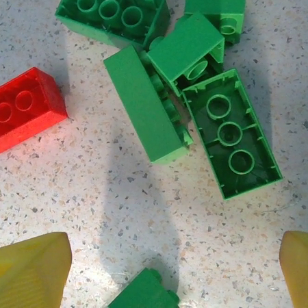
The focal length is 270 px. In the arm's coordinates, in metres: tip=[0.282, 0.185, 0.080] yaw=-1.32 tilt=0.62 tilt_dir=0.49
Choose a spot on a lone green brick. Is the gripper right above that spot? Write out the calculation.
Lone green brick: at (145, 293)
Going straight down, the gripper lands at: (193, 219)
Error right in the picture ≈ -0.025 m
Error up in the picture ≈ -0.038 m
Picture right, in the arm's axes = (cos(yaw), sin(yaw)) = (cos(-1.32), sin(-1.32)) = (0.248, -0.969)
Picture up, in the arm's axes = (-sin(yaw), cos(yaw)) = (0.969, 0.248)
Move = error right × picture right + error up × picture up = -0.025 × (0.248, -0.969) + (-0.038) × (0.969, 0.248) = (-0.043, 0.015) m
Target = tip + move = (0.282, 0.185) + (-0.043, 0.015) = (0.239, 0.200) m
Length of the move = √((-0.043)² + 0.015²) = 0.046 m
Lined up (within 0.02 m)? 0.046 ≥ 0.02, so no
